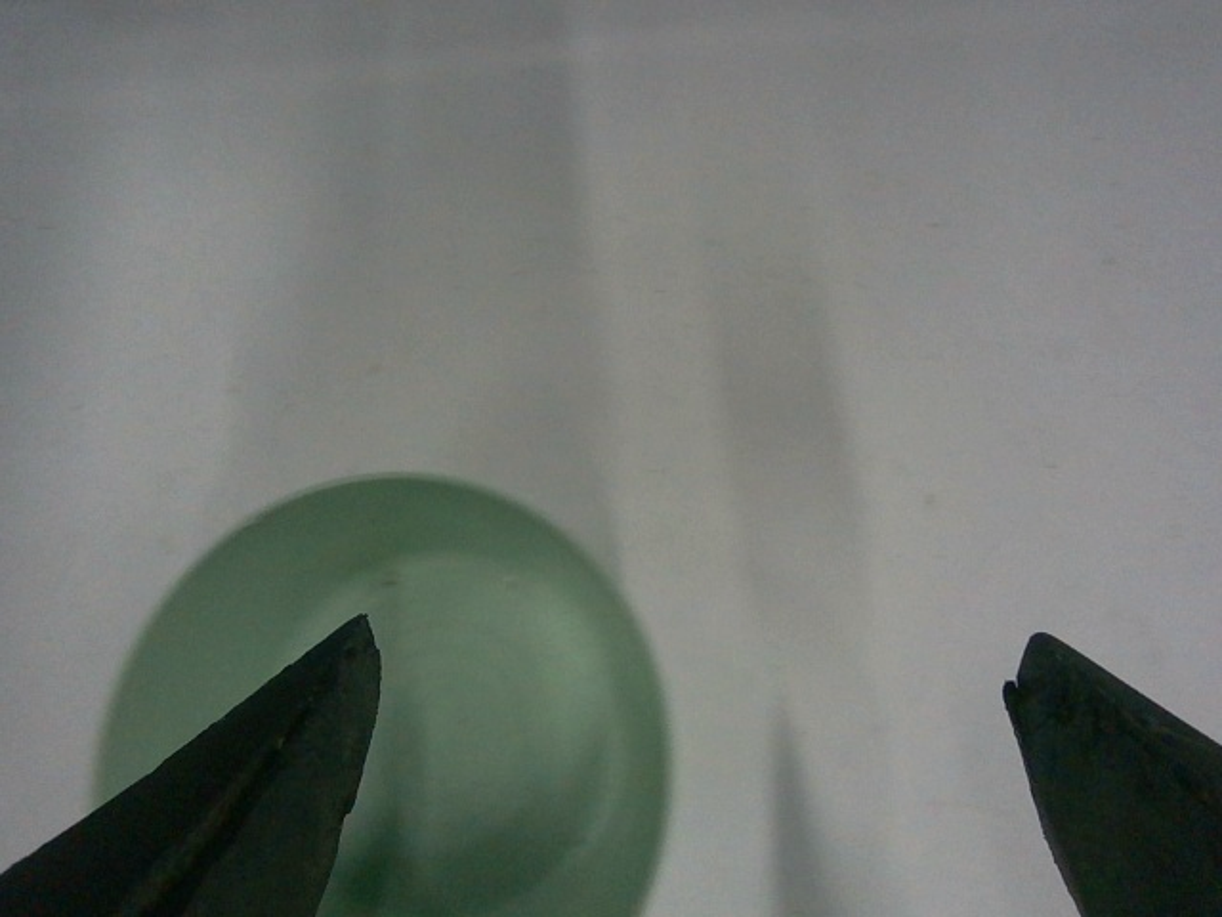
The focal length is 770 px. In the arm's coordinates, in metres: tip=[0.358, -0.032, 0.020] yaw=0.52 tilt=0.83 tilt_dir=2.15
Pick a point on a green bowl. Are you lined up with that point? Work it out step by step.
Green bowl: at (510, 797)
Where the gripper would land if lowered straight down: (690, 676)
Gap right in the image ≈ -0.045 m
Gap up in the image ≈ -0.030 m
Image right, in the arm's axes = (cos(yaw), sin(yaw)) = (cos(0.52), sin(0.52)) = (0.868, 0.497)
Image up, in the arm's axes = (-sin(yaw), cos(yaw)) = (-0.497, 0.868)
Move = gap right × image right + gap up × image up = -0.045 × (0.868, 0.497) + (-0.030) × (-0.497, 0.868) = (-0.024, -0.048) m
Target = tip + move = (0.358, -0.032) + (-0.024, -0.048) = (0.334, -0.080) m
Distance to move = √((-0.024)² + (-0.048)²) = 0.054 m
Lined up (within 0.02 m)? 0.054 ≥ 0.02, so no
